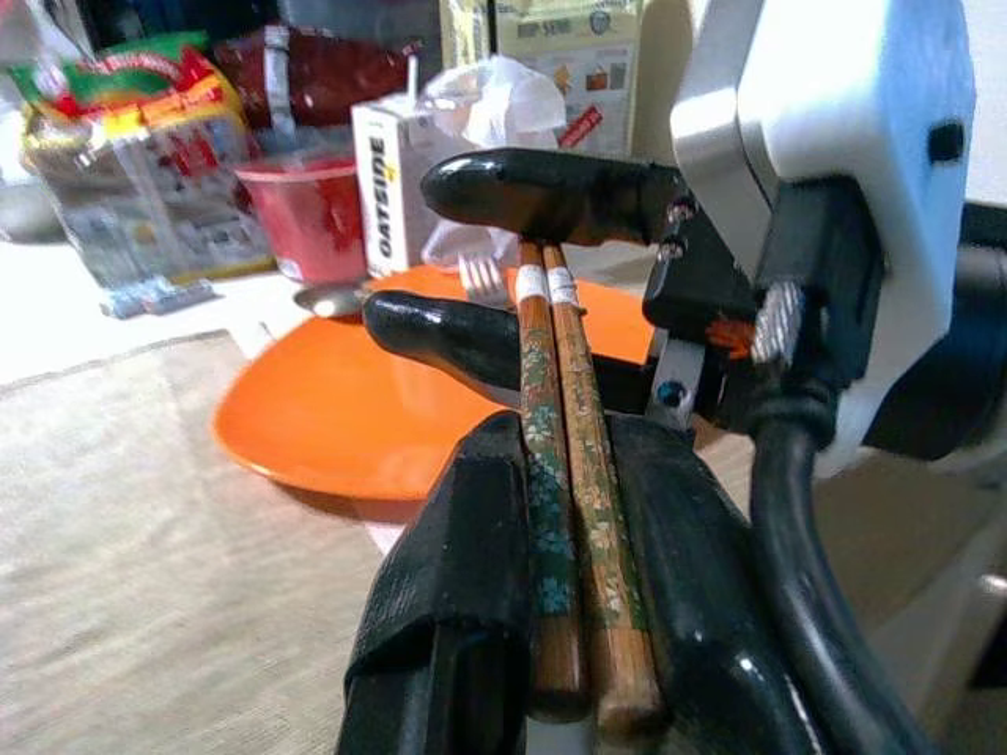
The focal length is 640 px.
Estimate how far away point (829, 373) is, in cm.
6.9
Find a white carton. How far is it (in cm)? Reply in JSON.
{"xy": [400, 142], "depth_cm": 40.1}
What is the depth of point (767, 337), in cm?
6.9
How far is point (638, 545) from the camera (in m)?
0.066
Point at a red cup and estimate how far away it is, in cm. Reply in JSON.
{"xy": [306, 195], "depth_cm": 44.6}
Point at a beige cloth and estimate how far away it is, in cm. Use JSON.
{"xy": [183, 601], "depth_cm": 21.6}
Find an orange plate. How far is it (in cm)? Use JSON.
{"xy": [357, 444], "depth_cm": 27.9}
